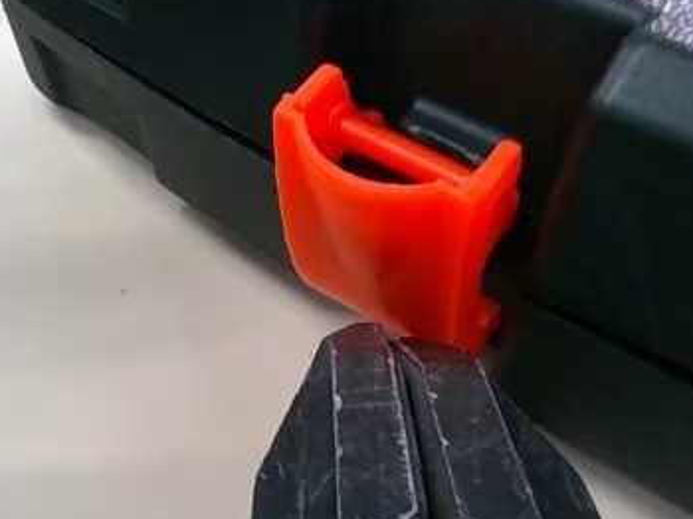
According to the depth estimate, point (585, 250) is 4 inches from the camera.
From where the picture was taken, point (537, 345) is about 5 inches away.
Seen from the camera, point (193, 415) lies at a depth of 6 inches.
